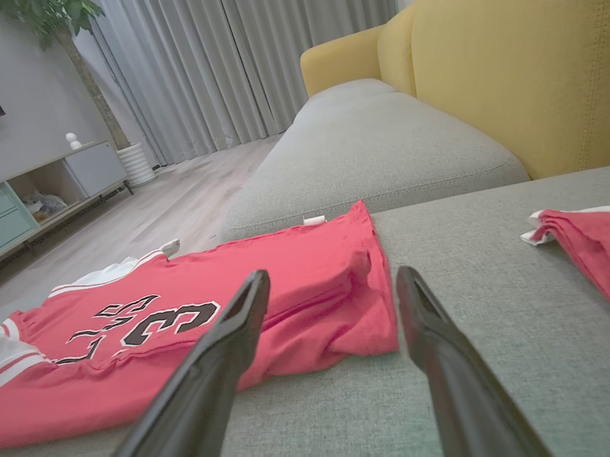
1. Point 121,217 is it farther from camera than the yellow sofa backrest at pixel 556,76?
Yep
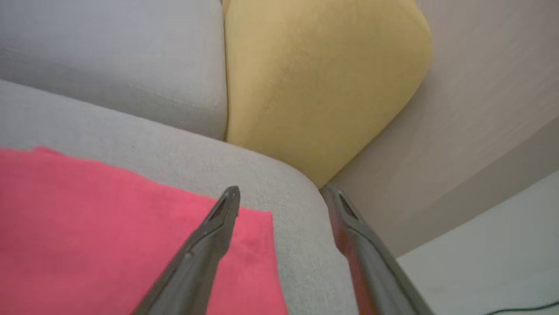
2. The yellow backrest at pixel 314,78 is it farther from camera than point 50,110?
Yep
